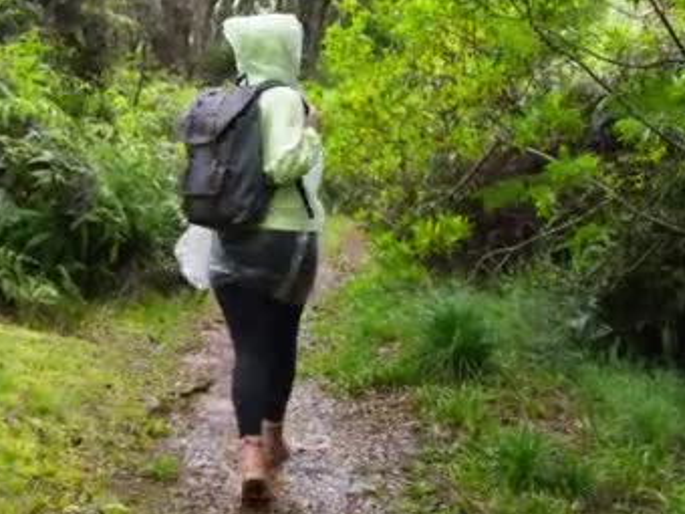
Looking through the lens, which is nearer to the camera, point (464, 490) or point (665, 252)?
point (464, 490)

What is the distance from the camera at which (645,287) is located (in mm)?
7539

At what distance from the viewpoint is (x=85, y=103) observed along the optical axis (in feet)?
34.7

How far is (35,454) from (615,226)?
388 cm

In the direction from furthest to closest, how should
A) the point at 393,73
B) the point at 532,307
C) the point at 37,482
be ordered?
the point at 532,307
the point at 393,73
the point at 37,482

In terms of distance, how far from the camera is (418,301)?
9.06m

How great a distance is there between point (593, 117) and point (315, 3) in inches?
1151

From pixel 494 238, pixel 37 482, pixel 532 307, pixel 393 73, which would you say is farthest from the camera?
pixel 494 238

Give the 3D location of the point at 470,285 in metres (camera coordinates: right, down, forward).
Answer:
(1.02, 0.23, 9.64)

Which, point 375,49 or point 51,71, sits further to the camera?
point 51,71

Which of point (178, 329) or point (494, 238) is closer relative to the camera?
point (178, 329)

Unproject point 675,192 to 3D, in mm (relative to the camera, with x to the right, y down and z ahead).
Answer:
(1964, -381, 7240)

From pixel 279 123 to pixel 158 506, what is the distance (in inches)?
68.1

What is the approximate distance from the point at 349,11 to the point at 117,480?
156 inches

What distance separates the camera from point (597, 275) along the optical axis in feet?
25.4

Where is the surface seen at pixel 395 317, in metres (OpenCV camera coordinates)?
(0.38, 0.43, 8.62)

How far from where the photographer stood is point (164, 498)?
5.23 meters

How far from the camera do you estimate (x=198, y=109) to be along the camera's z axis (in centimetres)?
513

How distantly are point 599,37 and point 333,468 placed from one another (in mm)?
2631

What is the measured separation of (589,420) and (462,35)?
7.15 feet

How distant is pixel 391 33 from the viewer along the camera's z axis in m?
6.93

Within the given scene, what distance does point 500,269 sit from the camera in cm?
966

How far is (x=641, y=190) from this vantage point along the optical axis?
7.21 meters
